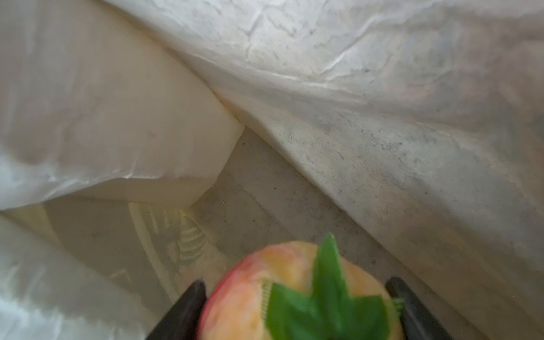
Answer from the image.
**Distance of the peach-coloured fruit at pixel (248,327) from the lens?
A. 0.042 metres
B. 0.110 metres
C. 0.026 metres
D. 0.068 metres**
D

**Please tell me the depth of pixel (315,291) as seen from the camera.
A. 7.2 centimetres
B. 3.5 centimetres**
A

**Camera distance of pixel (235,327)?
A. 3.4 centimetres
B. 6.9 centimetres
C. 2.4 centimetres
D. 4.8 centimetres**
B

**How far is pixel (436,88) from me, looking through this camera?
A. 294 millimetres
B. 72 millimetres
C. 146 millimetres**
B

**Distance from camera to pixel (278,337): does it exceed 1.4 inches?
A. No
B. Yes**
B

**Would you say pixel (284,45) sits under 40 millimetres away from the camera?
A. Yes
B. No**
B

